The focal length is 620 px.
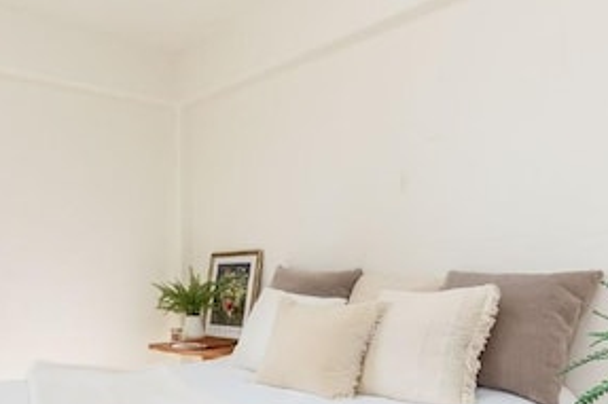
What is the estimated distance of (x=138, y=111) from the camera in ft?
13.0

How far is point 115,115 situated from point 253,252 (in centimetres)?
125

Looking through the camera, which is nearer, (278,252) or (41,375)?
(41,375)

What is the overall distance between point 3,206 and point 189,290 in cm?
118

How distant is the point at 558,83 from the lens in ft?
8.50

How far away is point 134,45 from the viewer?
3943 mm

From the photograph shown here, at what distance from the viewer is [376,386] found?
2.13 meters

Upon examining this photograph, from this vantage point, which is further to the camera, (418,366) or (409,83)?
(409,83)

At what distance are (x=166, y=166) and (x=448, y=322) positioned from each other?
2446mm

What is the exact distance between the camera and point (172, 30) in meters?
3.83

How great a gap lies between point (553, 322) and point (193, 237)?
92.5 inches

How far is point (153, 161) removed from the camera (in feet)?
13.1

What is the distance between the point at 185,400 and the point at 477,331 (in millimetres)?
983

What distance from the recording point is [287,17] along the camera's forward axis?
11.3ft

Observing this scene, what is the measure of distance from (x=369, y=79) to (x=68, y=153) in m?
1.73

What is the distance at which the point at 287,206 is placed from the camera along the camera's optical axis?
3.46 meters

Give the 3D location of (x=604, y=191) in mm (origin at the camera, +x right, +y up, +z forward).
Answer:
(994, 16, 2444)

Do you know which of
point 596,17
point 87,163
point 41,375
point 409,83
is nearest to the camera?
point 41,375

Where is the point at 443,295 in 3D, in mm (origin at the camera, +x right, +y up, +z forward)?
(455, -329, 2254)

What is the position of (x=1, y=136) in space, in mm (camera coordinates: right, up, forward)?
(-1677, 379, 3232)

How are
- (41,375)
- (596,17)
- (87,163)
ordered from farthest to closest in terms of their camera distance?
1. (87,163)
2. (596,17)
3. (41,375)

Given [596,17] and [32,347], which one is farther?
[32,347]

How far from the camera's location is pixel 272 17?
11.6ft
